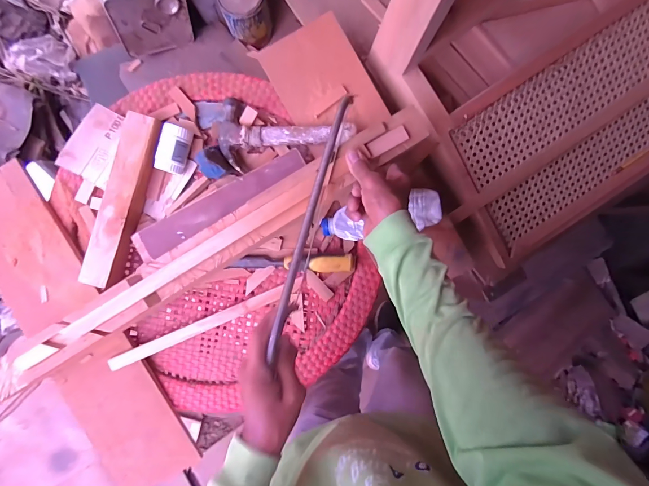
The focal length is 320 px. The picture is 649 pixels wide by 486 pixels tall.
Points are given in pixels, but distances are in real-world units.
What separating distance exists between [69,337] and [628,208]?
76.53 inches

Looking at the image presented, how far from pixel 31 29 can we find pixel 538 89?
63.27 inches

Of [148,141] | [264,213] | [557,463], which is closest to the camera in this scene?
[557,463]

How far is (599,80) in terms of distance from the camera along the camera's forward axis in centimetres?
56.5

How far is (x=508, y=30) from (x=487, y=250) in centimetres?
46.3

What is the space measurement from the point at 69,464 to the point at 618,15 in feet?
6.583

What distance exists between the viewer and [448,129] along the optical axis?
1.767ft

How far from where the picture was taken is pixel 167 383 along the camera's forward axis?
1.885ft

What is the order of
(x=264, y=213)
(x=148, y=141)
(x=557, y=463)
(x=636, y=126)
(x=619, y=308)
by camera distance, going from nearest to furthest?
(x=557, y=463) → (x=264, y=213) → (x=148, y=141) → (x=636, y=126) → (x=619, y=308)

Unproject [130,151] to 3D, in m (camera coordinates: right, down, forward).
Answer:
(-0.320, -0.150, 0.523)

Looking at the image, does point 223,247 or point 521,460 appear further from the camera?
point 223,247

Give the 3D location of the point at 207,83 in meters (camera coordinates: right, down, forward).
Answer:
(-0.208, -0.283, 0.562)

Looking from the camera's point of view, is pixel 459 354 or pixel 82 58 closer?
pixel 459 354

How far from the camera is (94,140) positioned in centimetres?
54.4

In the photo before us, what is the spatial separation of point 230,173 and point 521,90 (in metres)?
0.526

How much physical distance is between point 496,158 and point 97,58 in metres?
1.407

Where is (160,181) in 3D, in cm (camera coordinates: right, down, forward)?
(-29.0, -10.9, 56.1)

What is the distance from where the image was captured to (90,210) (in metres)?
0.565

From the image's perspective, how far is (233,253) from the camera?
0.454 metres

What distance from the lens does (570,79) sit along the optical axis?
559 mm

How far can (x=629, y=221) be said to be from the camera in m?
1.414

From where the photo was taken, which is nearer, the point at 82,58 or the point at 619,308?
the point at 82,58

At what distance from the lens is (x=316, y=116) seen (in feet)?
1.771
